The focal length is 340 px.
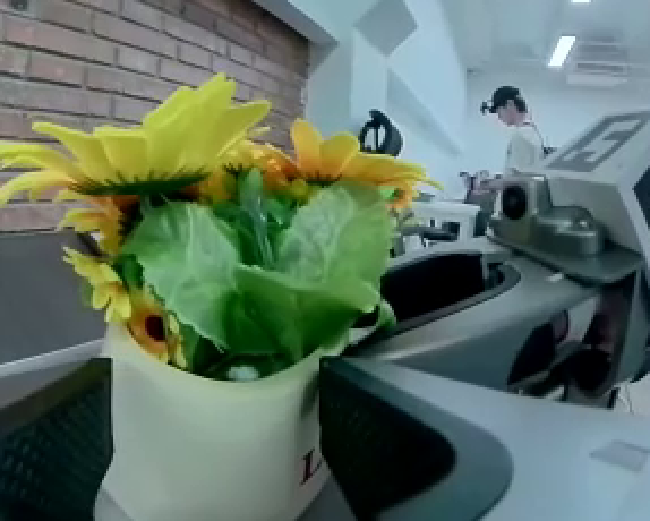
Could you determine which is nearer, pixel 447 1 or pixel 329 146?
pixel 329 146

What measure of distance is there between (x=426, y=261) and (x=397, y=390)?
0.448 ft

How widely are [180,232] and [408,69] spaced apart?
223.1 centimetres

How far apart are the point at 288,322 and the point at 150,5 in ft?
2.735

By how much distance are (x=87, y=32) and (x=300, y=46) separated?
855 mm

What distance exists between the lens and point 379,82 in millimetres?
1392

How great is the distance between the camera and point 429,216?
232.0cm

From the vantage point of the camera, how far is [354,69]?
116.4 cm

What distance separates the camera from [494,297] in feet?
0.447

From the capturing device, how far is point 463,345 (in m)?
0.118

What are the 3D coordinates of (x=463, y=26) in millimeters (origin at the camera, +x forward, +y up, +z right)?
(3638, 2694, 1843)

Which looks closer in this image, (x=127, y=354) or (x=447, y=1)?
(x=127, y=354)

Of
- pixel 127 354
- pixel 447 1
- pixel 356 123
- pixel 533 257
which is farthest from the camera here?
pixel 447 1

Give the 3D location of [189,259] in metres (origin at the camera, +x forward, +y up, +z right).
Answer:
(0.086, 0.000, -0.035)

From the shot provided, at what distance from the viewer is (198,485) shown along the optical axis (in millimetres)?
86

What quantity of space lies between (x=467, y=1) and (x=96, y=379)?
435.0cm

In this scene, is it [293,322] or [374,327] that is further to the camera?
[374,327]

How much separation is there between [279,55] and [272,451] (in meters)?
1.213

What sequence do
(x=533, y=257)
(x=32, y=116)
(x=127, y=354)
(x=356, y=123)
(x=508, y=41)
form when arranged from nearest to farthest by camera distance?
(x=127, y=354), (x=533, y=257), (x=32, y=116), (x=356, y=123), (x=508, y=41)

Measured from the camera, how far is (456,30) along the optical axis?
12.327 ft

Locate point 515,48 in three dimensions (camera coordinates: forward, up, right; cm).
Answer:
(413.2, 269.7, 278.0)

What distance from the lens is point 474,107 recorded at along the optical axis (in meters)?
4.614

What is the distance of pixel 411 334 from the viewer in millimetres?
123
